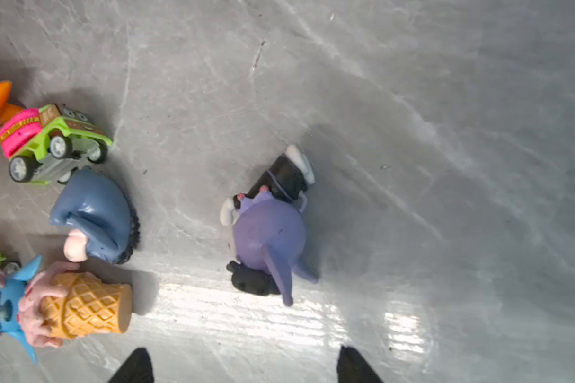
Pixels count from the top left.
[request] From the camera, which is not to the left of the other, the black-purple horned figurine or the pink-topped green car? Format: JSON
[reply] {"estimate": "the black-purple horned figurine"}
[request] If the image were displayed upside down on a monitor, which of the pink-topped green car or the black-purple horned figurine would a viewer see further up the screen? Format: JSON
[reply] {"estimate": "the black-purple horned figurine"}
[request] If the wrist camera were rolled a half turn about its viewing axis before the shot, which side of the black-purple horned figurine would the pink-topped green car appear on, left or right? Format: JSON
[reply] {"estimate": "right"}
